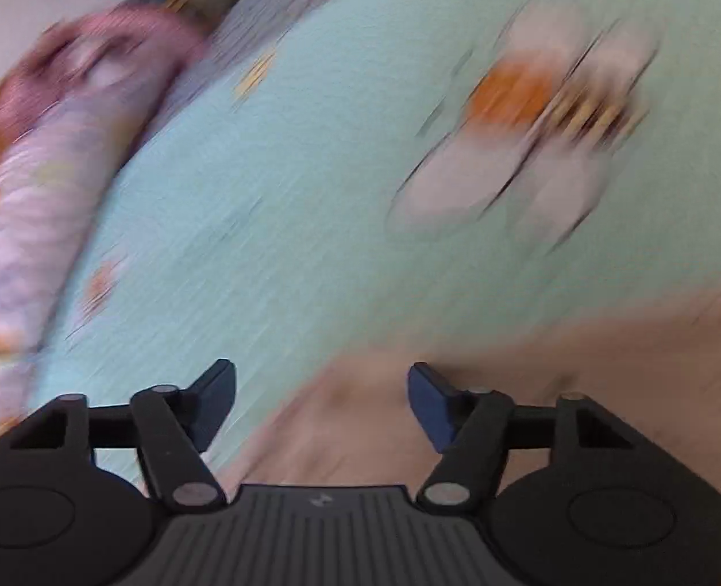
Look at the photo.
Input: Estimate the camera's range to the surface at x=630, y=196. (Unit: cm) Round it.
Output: 15 cm
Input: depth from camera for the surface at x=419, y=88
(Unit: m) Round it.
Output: 0.28 m
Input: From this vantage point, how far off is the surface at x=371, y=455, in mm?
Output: 140 mm
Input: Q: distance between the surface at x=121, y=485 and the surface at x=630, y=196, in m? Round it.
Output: 0.19 m
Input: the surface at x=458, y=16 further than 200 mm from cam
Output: yes
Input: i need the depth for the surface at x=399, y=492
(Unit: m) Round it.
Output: 0.06 m
